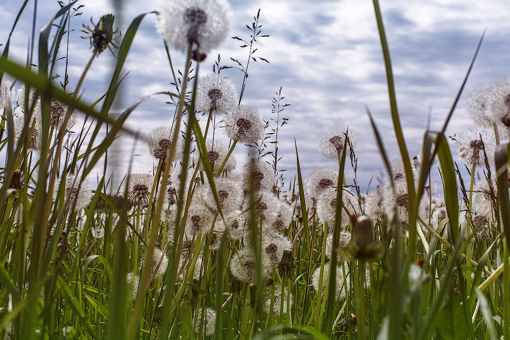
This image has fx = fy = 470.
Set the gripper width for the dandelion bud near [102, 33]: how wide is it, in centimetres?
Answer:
around 1.7 centimetres
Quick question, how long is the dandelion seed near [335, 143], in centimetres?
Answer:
around 4.6 centimetres
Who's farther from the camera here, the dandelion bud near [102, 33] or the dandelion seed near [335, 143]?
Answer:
the dandelion seed
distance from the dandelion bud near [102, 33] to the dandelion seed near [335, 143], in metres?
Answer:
around 0.305 metres
